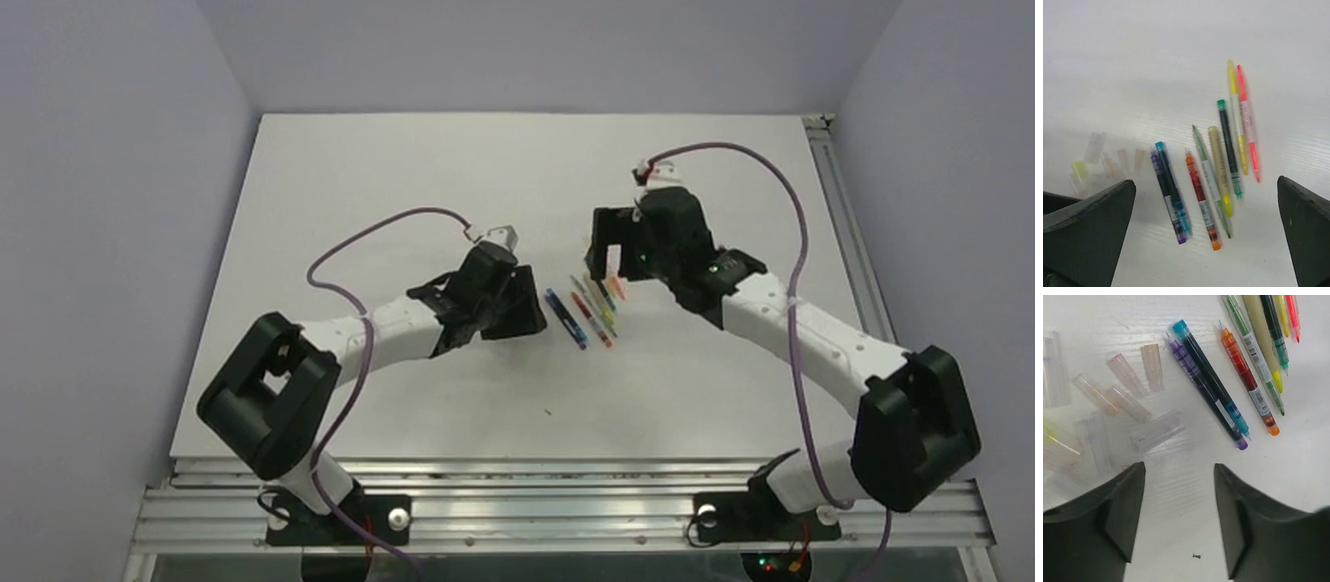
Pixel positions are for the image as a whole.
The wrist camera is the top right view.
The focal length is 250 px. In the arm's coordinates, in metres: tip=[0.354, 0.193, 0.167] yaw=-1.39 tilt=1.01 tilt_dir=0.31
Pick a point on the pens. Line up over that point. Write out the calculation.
Pens: pixel (1200, 195)
Spot straight below the gripper: (1232, 183)
Offset right in the image: about -0.036 m
Offset up in the image: about -0.013 m
Image right, in the arm's axes = (cos(yaw), sin(yaw)) = (cos(-1.39), sin(-1.39)) = (0.180, -0.984)
Image up, in the arm's axes = (-sin(yaw), cos(yaw)) = (0.984, 0.180)
Move = offset right * image right + offset up * image up = -0.036 * (0.180, -0.984) + (-0.013) * (0.984, 0.180) = (-0.019, 0.033) m
New position = tip + move = (0.354, 0.193) + (-0.019, 0.033) = (0.335, 0.226) m
Distance to move = sqrt((-0.019)^2 + 0.033^2) = 0.038 m
Already lined up (within 0.02 m)? 0.038 >= 0.02, so no
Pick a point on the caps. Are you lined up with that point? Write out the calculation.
Caps: pixel (1106, 163)
Spot straight below the gripper: (1232, 183)
Offset right in the image: about -0.161 m
Offset up in the image: about 0.026 m
Image right, in the arm's axes = (cos(yaw), sin(yaw)) = (cos(-1.39), sin(-1.39)) = (0.180, -0.984)
Image up, in the arm's axes = (-sin(yaw), cos(yaw)) = (0.984, 0.180)
Move = offset right * image right + offset up * image up = -0.161 * (0.180, -0.984) + 0.026 * (0.984, 0.180) = (-0.003, 0.163) m
New position = tip + move = (0.354, 0.193) + (-0.003, 0.163) = (0.351, 0.356) m
Distance to move = sqrt((-0.003)^2 + 0.163^2) = 0.163 m
Lined up (within 0.02 m)? 0.163 >= 0.02, so no
